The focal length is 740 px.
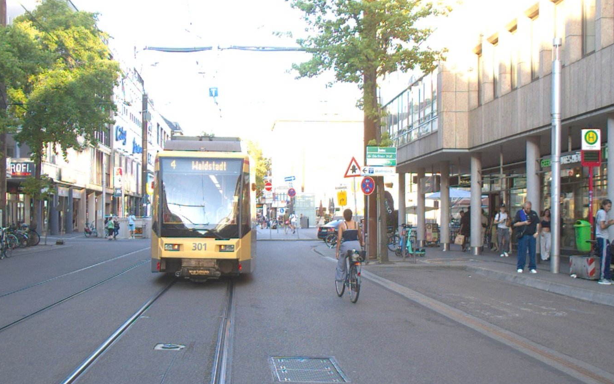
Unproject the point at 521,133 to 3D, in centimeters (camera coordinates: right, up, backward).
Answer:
(670, 174, -2355)

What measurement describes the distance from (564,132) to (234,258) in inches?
466

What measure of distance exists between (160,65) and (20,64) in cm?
905

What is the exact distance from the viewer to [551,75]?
21165 millimetres

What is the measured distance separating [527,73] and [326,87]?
6834 mm

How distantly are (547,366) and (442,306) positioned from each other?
18.3 feet

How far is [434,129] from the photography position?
3010 cm

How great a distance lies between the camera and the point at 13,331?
10080mm

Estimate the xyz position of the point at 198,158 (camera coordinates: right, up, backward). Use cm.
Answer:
(-244, 72, -1658)

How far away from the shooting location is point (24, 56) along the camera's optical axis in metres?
25.8

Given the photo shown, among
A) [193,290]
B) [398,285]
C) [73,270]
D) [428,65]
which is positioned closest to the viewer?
[193,290]

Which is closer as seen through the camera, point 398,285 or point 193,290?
point 193,290

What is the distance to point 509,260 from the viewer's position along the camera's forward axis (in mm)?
24254

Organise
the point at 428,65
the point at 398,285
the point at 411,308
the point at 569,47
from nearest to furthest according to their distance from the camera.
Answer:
the point at 411,308
the point at 398,285
the point at 569,47
the point at 428,65

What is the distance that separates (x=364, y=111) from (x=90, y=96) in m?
14.5

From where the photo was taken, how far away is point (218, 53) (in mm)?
29178

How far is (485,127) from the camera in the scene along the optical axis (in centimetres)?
2670

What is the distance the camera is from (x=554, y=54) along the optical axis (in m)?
21.4

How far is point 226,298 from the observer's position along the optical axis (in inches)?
569

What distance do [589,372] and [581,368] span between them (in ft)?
0.59

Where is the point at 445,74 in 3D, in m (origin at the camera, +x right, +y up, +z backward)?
(5.25, 4.28, -28.61)

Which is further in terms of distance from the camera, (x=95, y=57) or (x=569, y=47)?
(x=95, y=57)

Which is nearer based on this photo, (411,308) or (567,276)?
(411,308)
